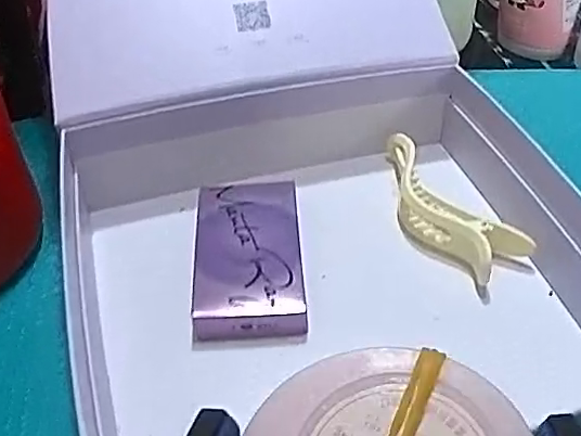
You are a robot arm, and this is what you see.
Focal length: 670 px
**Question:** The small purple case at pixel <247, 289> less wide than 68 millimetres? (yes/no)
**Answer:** yes

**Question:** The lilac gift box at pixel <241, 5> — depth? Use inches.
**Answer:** About 13.4 inches.

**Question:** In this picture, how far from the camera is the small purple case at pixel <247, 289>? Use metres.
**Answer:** It's about 0.289 metres away.

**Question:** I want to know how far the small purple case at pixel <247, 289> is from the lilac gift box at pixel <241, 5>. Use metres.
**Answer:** Roughly 0.161 metres in a straight line.

